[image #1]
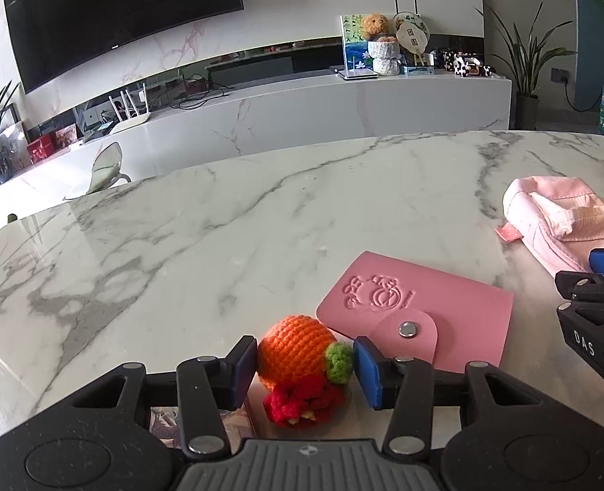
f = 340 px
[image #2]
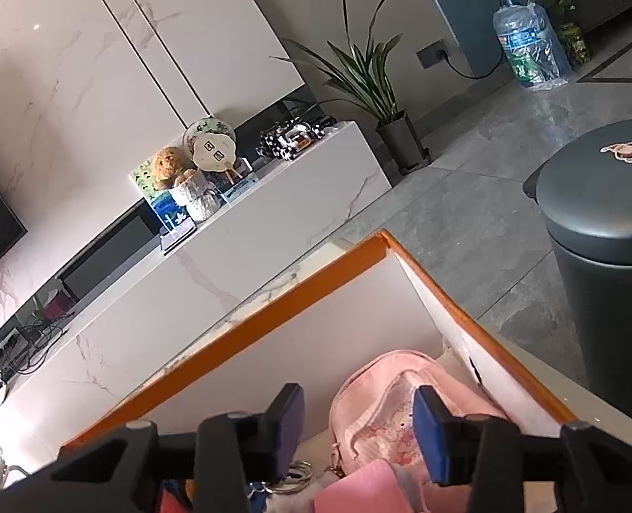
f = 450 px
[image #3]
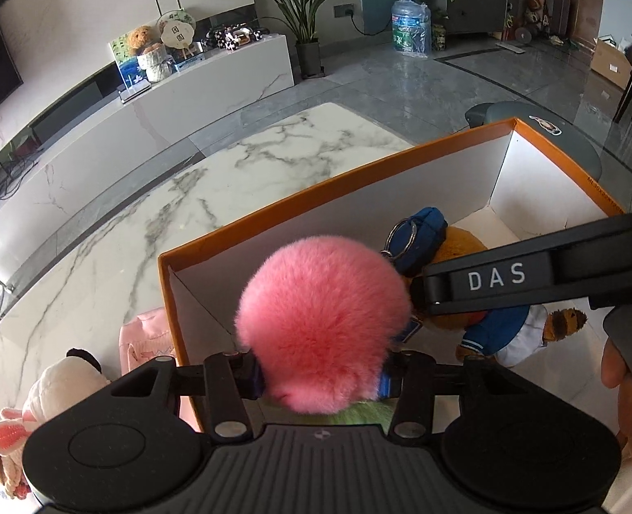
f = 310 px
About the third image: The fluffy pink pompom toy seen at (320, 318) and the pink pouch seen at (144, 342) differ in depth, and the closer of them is the fluffy pink pompom toy.
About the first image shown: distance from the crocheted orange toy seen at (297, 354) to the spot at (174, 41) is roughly 65.2 inches
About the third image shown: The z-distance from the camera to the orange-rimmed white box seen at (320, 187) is 6.7 inches.
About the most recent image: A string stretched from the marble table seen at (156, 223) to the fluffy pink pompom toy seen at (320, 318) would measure 12.4 inches.
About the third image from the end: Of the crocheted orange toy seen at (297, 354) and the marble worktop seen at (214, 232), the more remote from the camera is the marble worktop.
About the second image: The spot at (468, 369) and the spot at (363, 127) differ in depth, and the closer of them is the spot at (468, 369).
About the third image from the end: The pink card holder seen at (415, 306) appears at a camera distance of 6.9 inches.
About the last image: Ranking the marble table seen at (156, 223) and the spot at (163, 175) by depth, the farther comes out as the spot at (163, 175).
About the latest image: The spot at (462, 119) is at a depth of 44.1 inches.
